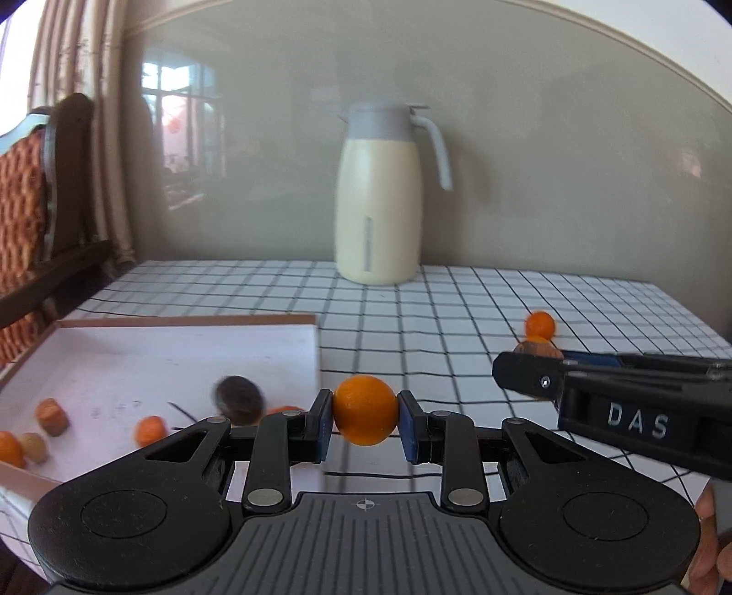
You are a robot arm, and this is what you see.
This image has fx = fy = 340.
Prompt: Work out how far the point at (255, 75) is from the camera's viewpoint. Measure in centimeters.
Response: I'd say 49.3 centimeters.

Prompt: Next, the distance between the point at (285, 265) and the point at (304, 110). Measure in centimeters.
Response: Straight line: 28.6 centimeters.

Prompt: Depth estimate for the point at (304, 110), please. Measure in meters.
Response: Around 0.525 meters.

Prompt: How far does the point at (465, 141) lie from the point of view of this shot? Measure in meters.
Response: 0.536 meters from the camera.

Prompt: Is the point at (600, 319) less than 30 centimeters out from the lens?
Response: no

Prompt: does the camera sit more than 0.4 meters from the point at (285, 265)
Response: yes

